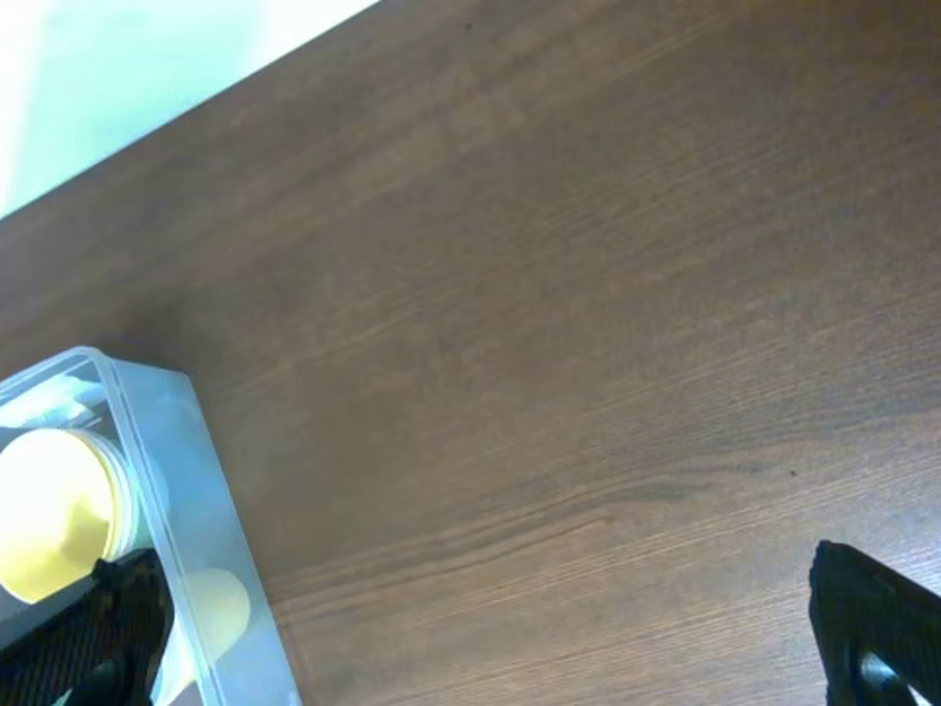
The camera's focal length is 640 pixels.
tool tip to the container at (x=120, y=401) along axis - 11.2 inches
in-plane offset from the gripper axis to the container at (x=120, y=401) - 9.1 inches left and 5.1 inches down
